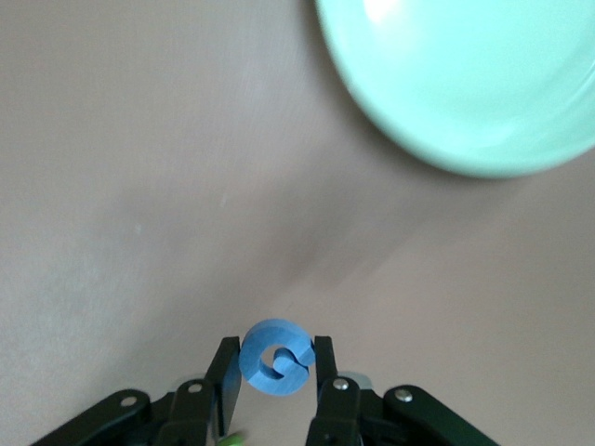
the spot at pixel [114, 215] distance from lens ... 0.196 metres
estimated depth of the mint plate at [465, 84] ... 0.198 metres
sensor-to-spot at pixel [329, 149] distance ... 0.201 metres
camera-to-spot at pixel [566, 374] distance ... 0.253 metres
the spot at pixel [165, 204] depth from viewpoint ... 0.198 metres
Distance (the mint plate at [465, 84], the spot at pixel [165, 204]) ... 0.179 metres
